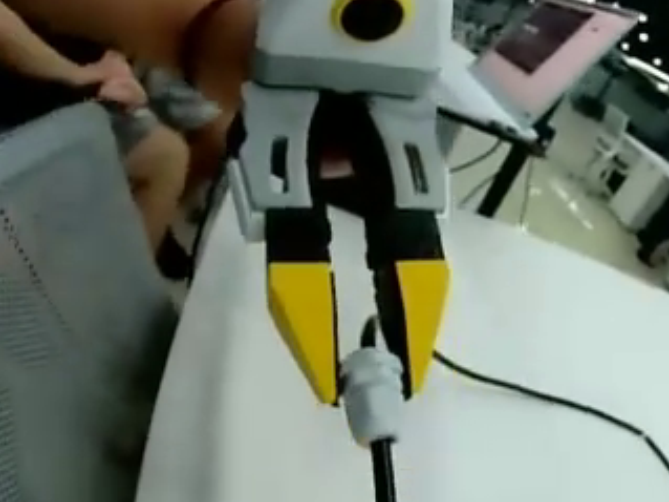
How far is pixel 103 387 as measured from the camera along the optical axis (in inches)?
9.57

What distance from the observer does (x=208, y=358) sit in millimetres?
304

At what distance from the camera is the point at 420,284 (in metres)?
0.154

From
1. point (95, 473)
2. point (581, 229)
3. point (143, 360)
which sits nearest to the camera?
point (95, 473)

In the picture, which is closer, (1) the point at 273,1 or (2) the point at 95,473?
(1) the point at 273,1

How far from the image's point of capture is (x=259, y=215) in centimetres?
15.7

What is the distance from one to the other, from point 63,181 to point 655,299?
0.902 metres

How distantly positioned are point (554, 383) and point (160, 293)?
0.380 metres

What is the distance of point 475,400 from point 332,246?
0.684 ft

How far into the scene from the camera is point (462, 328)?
16.55 inches

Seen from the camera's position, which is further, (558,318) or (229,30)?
(558,318)

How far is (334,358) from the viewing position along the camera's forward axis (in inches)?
5.55

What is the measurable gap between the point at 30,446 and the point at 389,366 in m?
0.184

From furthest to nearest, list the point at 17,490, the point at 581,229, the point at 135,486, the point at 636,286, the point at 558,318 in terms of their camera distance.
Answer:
the point at 581,229 → the point at 636,286 → the point at 558,318 → the point at 135,486 → the point at 17,490

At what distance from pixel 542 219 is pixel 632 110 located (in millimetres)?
3315

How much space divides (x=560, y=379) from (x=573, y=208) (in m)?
3.547

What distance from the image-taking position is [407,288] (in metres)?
0.153

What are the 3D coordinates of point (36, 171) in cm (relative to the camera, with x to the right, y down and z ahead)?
(-16.2, -5.0, 20.2)

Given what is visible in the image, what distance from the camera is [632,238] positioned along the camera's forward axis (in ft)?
11.403

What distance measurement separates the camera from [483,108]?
0.579 meters

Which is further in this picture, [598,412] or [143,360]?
[598,412]

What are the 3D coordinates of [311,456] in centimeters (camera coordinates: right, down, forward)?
(-1.7, 13.2, 26.6)

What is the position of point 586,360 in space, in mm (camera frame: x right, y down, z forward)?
(293, 119, 447)
